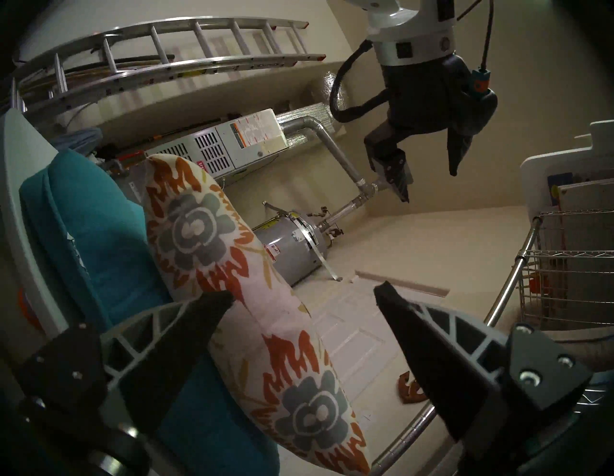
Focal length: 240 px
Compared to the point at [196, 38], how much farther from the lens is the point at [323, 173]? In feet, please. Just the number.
4.9
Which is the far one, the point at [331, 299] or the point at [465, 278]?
point at [331, 299]
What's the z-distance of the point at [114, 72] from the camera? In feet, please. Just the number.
3.3
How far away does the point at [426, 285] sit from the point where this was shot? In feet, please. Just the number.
4.6
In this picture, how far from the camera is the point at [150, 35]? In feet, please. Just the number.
4.0
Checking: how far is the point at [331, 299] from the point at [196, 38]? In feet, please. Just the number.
7.2
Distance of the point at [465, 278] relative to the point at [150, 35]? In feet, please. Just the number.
8.3
